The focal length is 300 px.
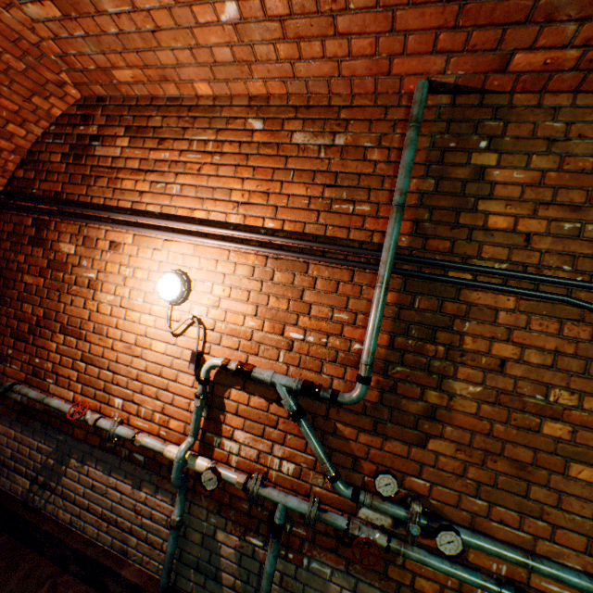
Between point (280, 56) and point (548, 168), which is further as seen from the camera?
point (280, 56)

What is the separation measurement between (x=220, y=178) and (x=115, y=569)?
3125 mm

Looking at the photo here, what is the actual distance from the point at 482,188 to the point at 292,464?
7.04 ft

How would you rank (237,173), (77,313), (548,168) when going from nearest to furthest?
1. (548,168)
2. (237,173)
3. (77,313)

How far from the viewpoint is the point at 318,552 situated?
1950 millimetres

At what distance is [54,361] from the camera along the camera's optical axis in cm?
270

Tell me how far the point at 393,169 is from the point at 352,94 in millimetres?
609

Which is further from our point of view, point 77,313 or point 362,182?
point 77,313

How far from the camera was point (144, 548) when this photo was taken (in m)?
2.33

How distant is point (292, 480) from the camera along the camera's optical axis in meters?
2.02

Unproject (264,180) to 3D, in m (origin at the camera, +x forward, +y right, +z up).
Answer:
(2.19, -0.24, 0.86)

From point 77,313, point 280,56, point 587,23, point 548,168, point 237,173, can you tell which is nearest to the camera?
point 587,23

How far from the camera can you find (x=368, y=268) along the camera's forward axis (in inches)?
75.1

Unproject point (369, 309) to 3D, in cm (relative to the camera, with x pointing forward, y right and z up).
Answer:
(193, 47, -9)

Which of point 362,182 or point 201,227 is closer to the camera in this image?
point 362,182

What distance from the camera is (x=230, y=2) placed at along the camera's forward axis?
1.67 meters

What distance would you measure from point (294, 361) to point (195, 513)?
54.8 inches

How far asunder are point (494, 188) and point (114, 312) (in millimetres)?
2943

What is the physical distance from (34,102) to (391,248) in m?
3.36

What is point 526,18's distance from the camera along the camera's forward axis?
141cm

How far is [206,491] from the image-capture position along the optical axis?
2.20 m

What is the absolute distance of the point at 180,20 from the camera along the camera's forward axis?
185cm

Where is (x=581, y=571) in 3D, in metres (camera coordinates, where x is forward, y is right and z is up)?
(1.56, 1.50, -1.45)
